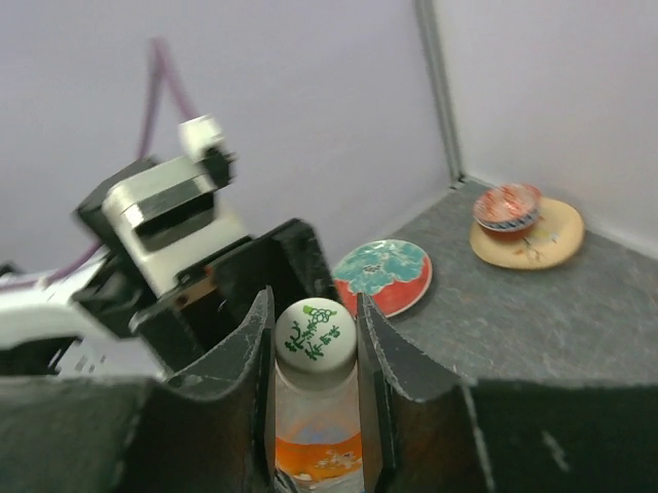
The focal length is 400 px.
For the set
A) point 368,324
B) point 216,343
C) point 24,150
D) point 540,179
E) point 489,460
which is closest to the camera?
point 489,460

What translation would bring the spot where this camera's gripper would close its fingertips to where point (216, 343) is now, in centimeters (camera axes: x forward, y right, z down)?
(8.1, -6.1, 3.4)

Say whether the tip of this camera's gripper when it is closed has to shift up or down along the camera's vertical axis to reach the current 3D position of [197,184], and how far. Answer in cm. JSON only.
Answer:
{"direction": "up", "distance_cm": 5.0}

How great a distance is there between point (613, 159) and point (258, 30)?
630 mm

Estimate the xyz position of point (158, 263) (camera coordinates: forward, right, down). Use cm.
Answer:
(21.1, -8.9, 0.9)

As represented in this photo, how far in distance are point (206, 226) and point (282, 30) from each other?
607mm

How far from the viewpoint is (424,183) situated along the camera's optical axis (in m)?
1.012

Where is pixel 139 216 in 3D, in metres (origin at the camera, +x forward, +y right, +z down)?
(0.174, -0.082, -0.014)

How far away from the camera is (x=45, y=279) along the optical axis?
0.378 m

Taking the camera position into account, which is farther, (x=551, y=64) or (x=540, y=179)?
(x=540, y=179)

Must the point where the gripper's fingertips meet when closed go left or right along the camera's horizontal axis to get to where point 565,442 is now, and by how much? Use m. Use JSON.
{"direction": "right", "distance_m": 0.020}

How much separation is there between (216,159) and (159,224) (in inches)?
1.67

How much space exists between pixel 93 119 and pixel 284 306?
570 millimetres

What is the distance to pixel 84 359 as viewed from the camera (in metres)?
0.503

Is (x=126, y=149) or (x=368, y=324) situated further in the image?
(x=126, y=149)

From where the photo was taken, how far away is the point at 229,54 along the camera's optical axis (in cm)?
67.8

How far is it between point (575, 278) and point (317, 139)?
542 mm

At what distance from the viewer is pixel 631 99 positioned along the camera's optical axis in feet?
1.882

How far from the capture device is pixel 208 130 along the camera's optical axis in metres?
0.205

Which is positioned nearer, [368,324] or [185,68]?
[368,324]

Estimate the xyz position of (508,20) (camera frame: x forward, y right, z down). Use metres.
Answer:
(0.668, 0.305, -0.382)

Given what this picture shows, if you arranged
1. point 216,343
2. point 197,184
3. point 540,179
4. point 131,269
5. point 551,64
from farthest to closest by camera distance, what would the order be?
point 540,179, point 551,64, point 131,269, point 216,343, point 197,184

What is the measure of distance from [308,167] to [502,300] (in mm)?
454

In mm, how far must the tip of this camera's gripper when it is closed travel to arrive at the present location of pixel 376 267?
722

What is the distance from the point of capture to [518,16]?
64.9 centimetres

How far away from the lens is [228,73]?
0.691 m

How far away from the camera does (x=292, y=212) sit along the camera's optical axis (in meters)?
0.872
